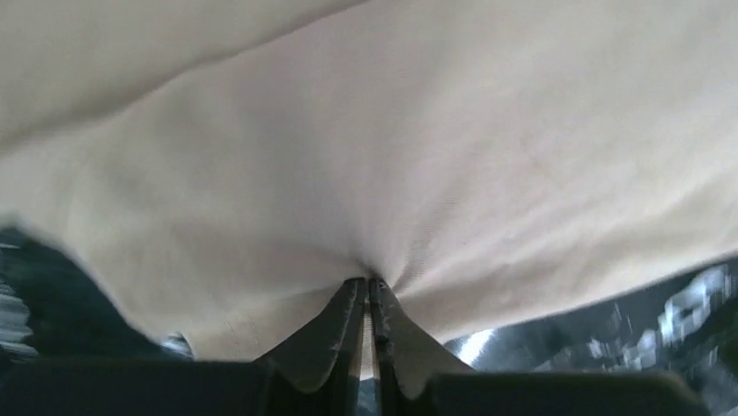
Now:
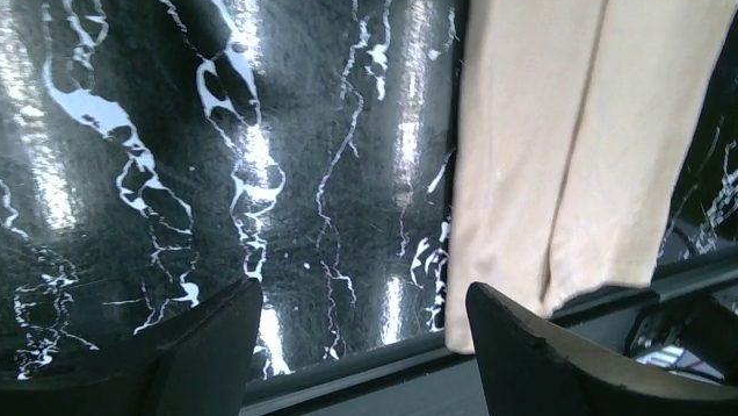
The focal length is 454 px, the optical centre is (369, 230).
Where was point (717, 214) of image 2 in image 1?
out of view
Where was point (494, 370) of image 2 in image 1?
on the gripper
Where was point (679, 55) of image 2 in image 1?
out of view
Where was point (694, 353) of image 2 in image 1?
out of view
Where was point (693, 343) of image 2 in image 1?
out of view
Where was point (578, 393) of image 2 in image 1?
on the gripper
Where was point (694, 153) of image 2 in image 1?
out of view
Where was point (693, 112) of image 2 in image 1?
out of view
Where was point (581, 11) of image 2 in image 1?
out of view
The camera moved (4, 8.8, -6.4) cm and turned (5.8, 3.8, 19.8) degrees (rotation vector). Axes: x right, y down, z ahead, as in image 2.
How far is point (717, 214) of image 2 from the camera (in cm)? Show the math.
In image 1: out of view, so can't triangulate
Depth ~ 44.4 cm
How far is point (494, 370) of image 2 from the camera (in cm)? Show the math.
In image 1: it moves with the camera, so can't triangulate
Depth ~ 11.8 cm
